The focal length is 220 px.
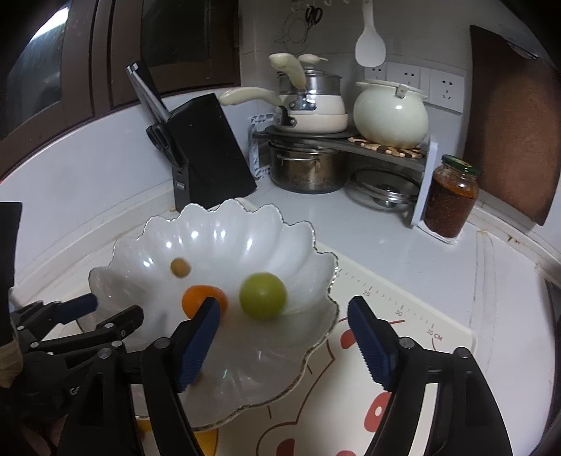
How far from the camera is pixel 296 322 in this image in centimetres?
20.0

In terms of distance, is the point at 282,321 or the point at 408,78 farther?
the point at 408,78

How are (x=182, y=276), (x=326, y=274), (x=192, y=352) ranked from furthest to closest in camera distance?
1. (x=182, y=276)
2. (x=326, y=274)
3. (x=192, y=352)

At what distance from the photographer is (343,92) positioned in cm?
46.1

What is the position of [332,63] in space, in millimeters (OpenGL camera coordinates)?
(133, 483, -428)

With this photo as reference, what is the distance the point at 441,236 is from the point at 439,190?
85mm

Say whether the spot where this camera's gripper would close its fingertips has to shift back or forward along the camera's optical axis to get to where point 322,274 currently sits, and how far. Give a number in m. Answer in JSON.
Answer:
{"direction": "forward", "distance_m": 0.077}

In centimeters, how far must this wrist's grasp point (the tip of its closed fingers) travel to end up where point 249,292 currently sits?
8.1

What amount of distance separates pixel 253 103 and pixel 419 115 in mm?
363

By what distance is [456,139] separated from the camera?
0.33 meters

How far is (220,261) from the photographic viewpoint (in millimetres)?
288

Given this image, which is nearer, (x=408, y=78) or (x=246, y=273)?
(x=246, y=273)

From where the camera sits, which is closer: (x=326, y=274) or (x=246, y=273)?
(x=326, y=274)

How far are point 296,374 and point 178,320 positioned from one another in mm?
161

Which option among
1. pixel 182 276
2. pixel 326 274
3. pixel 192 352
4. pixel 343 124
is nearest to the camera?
pixel 192 352

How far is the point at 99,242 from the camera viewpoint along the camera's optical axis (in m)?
0.33

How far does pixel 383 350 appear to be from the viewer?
6.9 centimetres

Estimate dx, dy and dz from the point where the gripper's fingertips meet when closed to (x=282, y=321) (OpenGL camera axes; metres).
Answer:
(-0.002, -0.045, -0.083)

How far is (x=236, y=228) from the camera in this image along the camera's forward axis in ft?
0.96

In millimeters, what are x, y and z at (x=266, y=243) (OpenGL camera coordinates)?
(-22, -3, -281)

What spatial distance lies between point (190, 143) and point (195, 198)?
4.01 inches

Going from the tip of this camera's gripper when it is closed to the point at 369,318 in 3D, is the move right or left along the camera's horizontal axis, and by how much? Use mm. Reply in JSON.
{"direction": "right", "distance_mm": 39}

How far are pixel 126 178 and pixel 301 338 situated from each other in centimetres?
43.5

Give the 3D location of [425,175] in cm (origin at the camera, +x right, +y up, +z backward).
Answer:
(22.9, 10.7, -28.3)

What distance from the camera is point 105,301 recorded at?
18.4 centimetres

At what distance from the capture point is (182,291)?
253 mm

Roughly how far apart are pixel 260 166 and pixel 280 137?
111 millimetres
